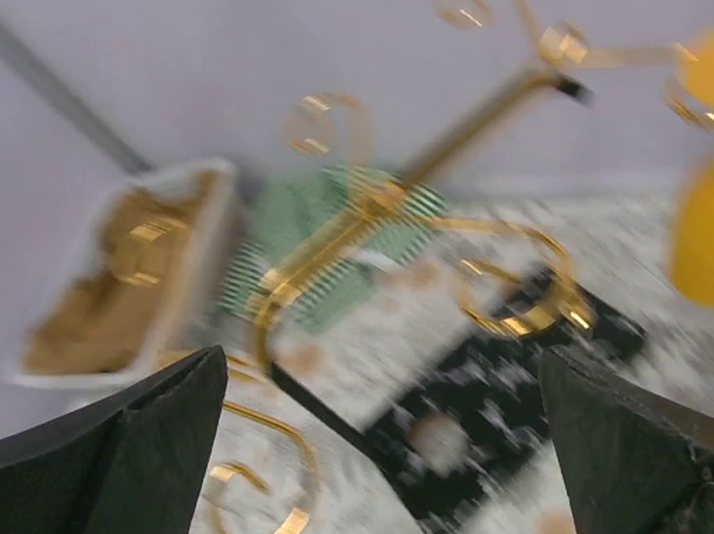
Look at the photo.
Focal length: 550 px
the spot at (592, 128) or the spot at (525, 526) nearer camera: The spot at (525, 526)
the spot at (232, 526) or the spot at (140, 208) nearer camera: The spot at (232, 526)
the spot at (209, 110) or the spot at (585, 383) nearer camera: The spot at (585, 383)
the spot at (292, 191) observed depth: 809 mm
the spot at (232, 526) to the spot at (525, 526) dist: 305 mm
